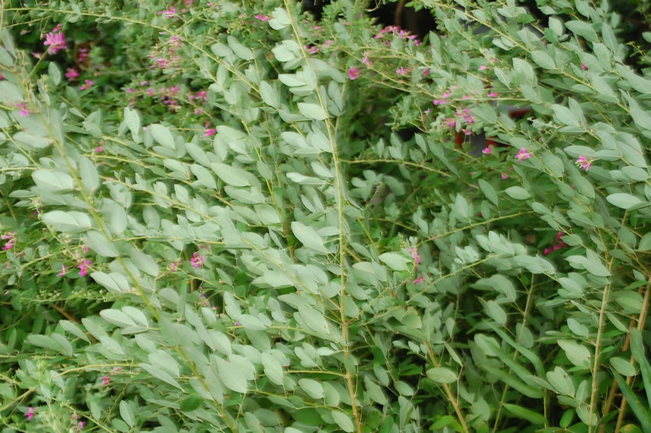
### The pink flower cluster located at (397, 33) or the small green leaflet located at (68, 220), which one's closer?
small green leaflet

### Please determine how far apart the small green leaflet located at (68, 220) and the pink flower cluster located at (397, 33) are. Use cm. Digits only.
53.3

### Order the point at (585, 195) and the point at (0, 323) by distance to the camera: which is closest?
point at (585, 195)

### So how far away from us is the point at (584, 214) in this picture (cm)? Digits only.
83.9

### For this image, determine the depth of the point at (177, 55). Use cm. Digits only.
103.1

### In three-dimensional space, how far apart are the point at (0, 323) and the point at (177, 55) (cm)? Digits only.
40.5

